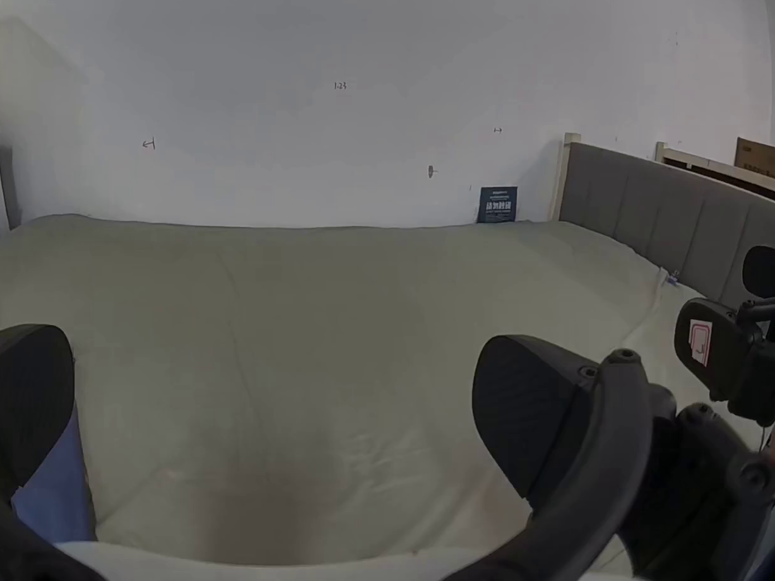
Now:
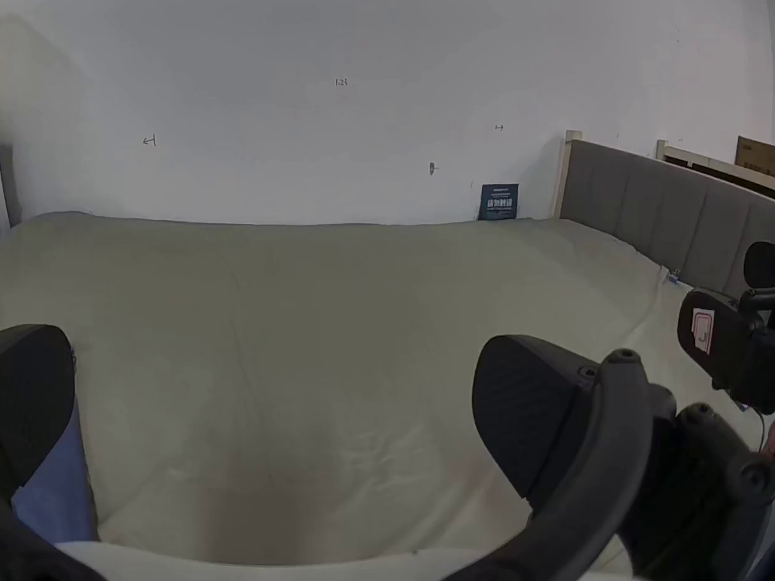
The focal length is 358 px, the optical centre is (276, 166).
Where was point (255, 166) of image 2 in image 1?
[254, 169]
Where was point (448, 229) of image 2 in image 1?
[446, 232]
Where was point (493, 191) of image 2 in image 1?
[492, 194]
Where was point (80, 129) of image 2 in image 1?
[79, 132]
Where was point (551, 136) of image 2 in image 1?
[549, 138]
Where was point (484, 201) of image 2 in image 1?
[483, 204]
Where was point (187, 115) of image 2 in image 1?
[186, 118]
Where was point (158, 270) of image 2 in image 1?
[156, 272]
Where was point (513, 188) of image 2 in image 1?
[512, 191]
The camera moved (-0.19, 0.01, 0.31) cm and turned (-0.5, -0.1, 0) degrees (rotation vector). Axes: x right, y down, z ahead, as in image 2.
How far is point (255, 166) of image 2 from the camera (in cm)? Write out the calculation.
Same point in image 1: (254, 169)
Lens distortion: small
With the camera's turn undone = (254, 169) rotated by (0.5, 0.1, 0) degrees = (255, 166)
Shift in x = 255 − 255 = 0 px, too small to triangulate
Depth ≈ 119.9 cm
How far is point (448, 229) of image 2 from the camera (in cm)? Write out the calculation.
Same point in image 1: (446, 232)
Lens distortion: too large to triangulate
Depth ≈ 111.9 cm
